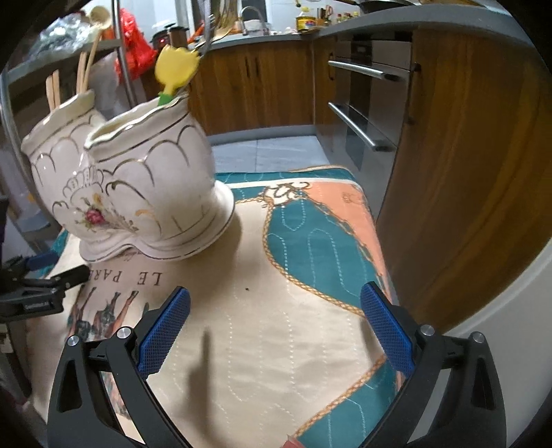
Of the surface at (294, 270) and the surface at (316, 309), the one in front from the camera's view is the surface at (316, 309).
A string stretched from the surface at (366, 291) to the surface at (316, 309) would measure 39 mm.
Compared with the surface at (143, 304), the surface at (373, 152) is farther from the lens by 467 mm.
